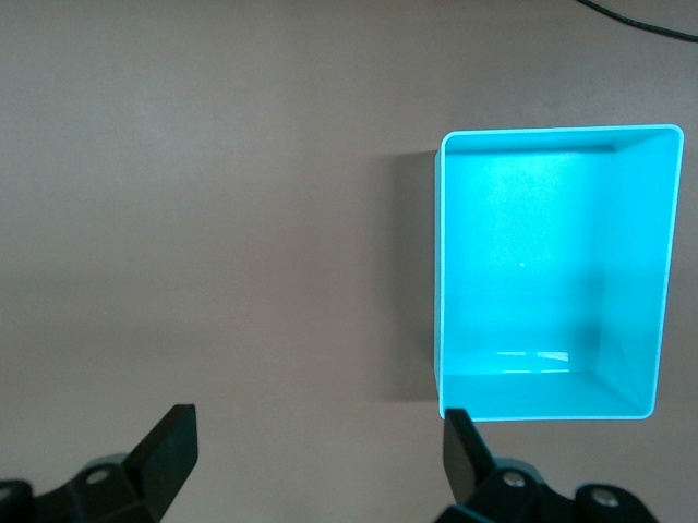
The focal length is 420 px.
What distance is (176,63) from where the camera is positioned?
51.7cm

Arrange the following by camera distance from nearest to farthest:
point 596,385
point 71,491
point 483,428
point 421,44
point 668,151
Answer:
point 71,491 < point 668,151 < point 421,44 < point 596,385 < point 483,428

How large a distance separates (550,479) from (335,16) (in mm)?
686

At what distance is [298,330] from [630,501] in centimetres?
49.9

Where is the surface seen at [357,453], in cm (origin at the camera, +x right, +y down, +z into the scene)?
(0.8, 27.4, 60.3)

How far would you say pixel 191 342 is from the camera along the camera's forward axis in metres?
0.582

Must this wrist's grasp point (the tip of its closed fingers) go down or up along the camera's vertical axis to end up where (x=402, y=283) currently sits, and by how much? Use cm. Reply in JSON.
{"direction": "up", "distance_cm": 3.3}

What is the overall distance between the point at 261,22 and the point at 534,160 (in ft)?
1.229

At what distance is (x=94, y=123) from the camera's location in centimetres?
53.3

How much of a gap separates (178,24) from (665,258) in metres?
0.617

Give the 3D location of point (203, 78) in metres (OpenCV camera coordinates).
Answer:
(-0.184, -0.228, 0.519)

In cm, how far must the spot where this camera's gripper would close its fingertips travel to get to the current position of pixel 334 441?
47.9

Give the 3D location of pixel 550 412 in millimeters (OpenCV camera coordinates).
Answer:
(228, 172, 482)

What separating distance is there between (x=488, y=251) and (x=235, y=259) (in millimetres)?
331

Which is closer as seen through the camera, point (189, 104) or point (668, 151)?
point (668, 151)

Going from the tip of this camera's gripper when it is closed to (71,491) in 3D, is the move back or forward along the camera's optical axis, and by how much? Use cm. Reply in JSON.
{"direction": "back", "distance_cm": 6.3}

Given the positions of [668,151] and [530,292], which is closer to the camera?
[668,151]

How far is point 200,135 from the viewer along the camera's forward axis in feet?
1.743

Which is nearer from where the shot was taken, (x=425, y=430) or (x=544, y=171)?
(x=544, y=171)

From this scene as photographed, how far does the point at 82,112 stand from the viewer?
53.1 centimetres

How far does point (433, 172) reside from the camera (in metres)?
0.530

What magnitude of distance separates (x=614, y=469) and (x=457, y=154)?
49.7 centimetres

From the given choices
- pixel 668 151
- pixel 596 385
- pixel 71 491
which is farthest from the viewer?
pixel 596 385

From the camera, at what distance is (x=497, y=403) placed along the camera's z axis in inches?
19.79

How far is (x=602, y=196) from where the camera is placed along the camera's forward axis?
1.728 ft

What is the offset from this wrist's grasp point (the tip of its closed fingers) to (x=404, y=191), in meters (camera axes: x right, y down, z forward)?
(0.077, -0.151, 0.371)

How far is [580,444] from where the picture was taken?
0.588 meters
